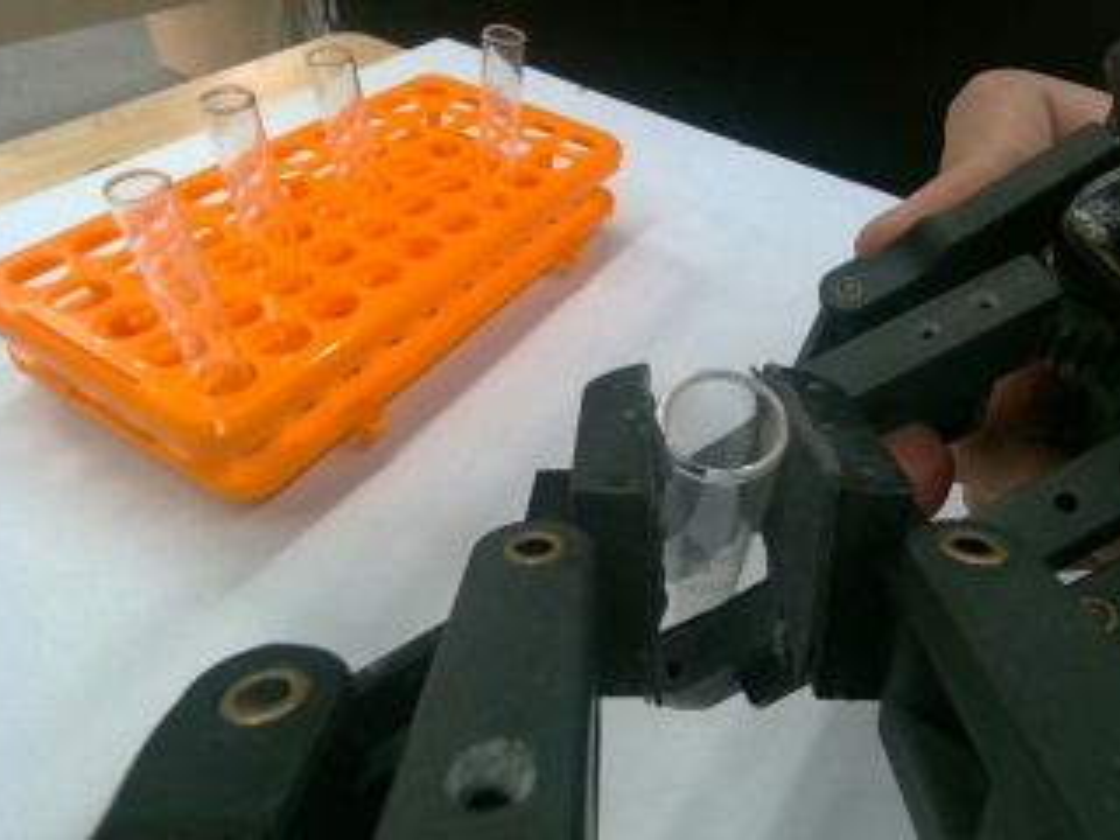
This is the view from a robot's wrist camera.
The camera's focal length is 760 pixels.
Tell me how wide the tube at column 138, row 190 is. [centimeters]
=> 1.5
